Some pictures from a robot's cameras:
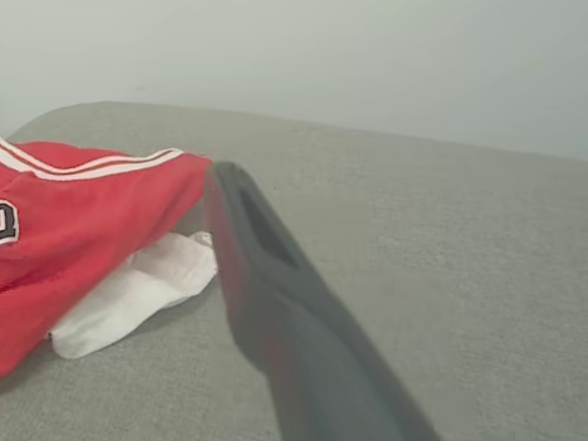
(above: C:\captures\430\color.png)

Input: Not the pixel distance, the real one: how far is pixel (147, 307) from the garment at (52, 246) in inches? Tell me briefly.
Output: 2.4 in or so.
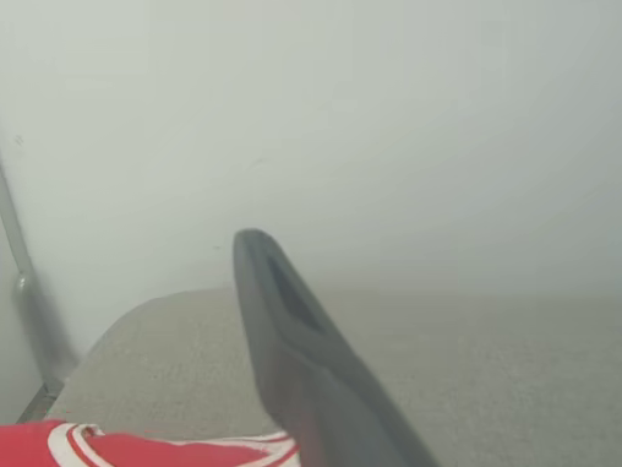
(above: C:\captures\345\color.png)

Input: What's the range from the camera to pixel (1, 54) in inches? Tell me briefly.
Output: About 25.1 in.
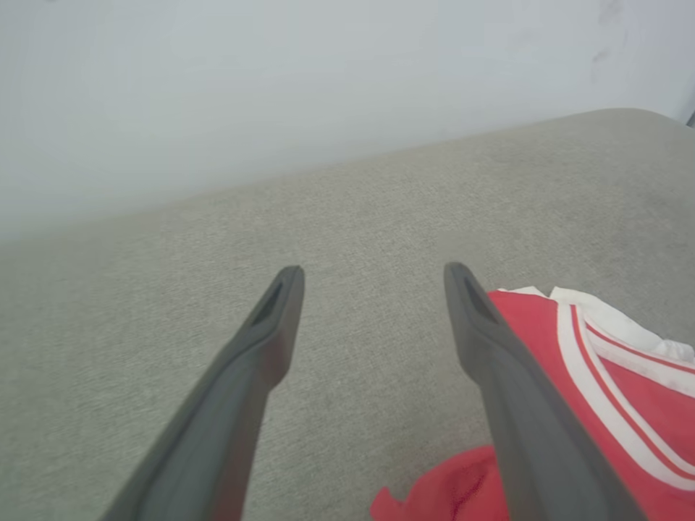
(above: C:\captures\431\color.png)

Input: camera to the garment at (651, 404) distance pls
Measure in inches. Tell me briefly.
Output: Approximately 6.6 in.
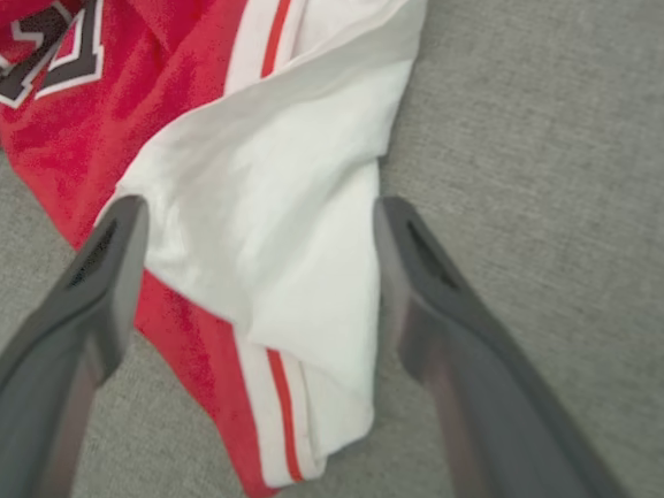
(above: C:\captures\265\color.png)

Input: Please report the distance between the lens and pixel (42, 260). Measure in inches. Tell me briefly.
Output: Somewhere near 7.5 in.
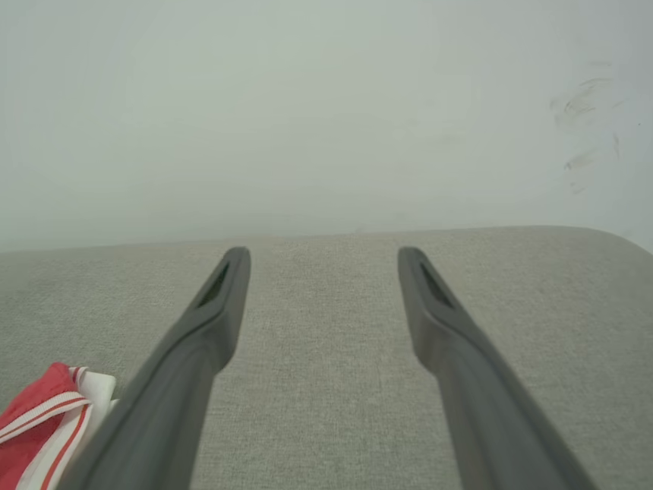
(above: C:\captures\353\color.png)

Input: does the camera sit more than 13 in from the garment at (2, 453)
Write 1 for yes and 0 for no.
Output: 0
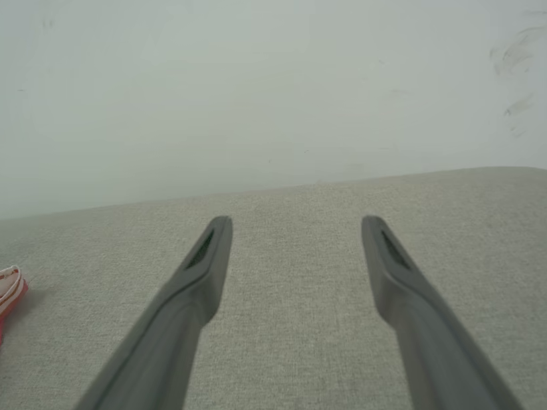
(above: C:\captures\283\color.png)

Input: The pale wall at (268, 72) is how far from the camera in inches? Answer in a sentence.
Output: It's roughly 21.2 in from the lens.
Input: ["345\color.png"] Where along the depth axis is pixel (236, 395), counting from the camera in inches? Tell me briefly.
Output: 15.4 in from the camera.
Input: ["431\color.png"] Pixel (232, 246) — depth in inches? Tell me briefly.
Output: About 13.1 in from the camera.
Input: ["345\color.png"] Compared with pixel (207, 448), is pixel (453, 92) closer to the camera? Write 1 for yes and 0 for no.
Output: 0
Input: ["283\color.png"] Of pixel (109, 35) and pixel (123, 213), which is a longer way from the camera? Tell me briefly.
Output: Farther: pixel (109, 35)
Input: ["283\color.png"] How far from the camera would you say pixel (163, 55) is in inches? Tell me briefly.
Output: Maybe 21.2 in.
